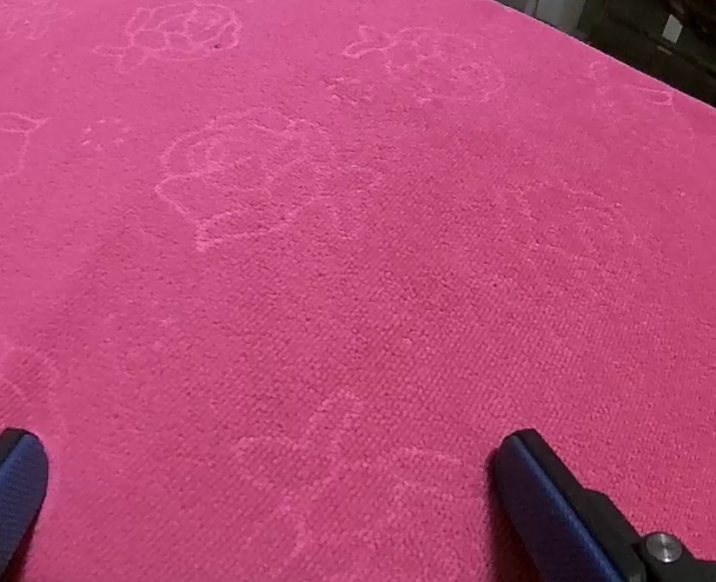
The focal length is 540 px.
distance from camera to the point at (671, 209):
18.1 cm.
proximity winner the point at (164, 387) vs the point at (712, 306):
The point at (164, 387).
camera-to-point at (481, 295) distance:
14.5 cm.
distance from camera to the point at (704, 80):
126.1 cm.
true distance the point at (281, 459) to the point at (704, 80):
169.8 cm.
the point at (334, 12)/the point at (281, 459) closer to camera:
The point at (281, 459).
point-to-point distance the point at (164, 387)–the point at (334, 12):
19.5 cm.
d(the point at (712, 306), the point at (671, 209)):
4.3 cm.
